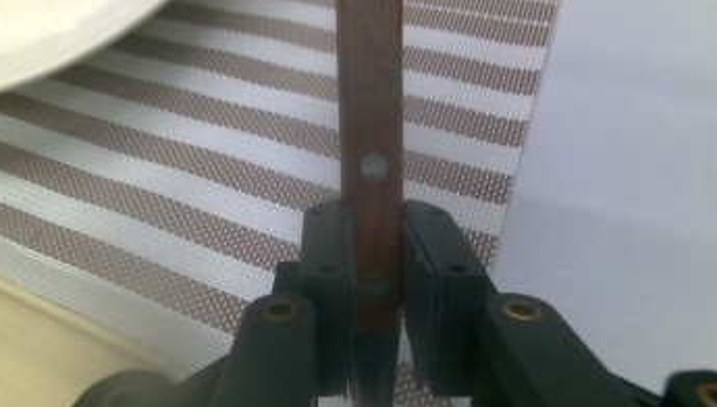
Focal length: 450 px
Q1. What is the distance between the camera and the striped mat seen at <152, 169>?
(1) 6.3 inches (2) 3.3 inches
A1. (1)

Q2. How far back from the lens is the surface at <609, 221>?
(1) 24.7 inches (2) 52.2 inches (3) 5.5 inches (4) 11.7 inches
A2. (3)

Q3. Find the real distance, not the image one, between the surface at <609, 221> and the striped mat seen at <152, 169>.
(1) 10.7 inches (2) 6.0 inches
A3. (2)

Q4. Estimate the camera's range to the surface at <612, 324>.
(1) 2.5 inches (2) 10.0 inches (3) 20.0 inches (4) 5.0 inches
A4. (4)

